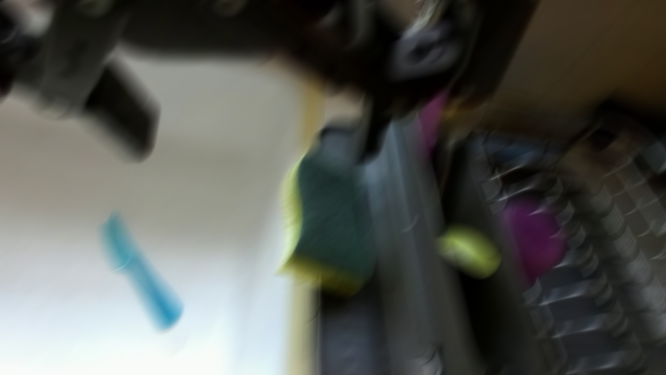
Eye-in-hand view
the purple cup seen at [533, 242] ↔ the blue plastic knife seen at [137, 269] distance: 0.45 m.
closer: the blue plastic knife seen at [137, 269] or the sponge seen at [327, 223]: The sponge.
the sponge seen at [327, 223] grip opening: 0.07 m.
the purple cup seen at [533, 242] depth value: 0.29 m.
